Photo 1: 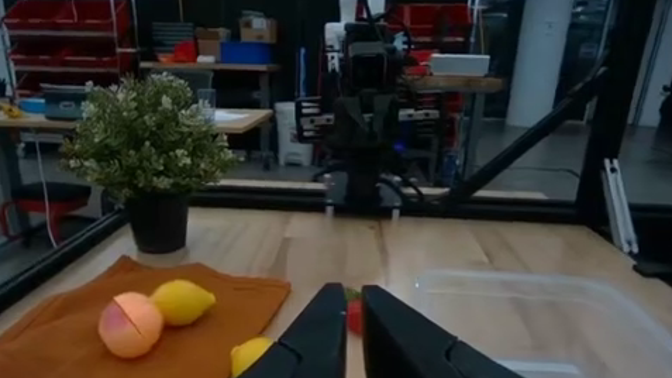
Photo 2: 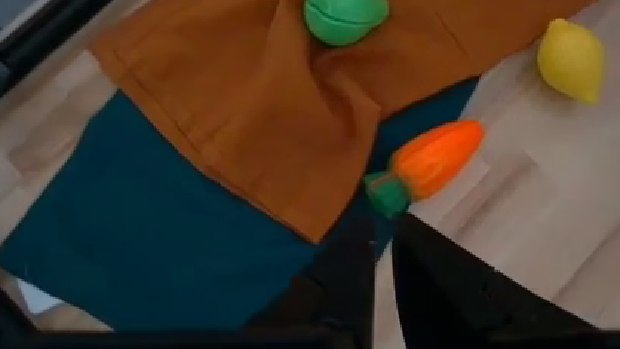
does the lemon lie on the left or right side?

Right.

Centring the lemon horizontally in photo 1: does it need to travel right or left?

Right.

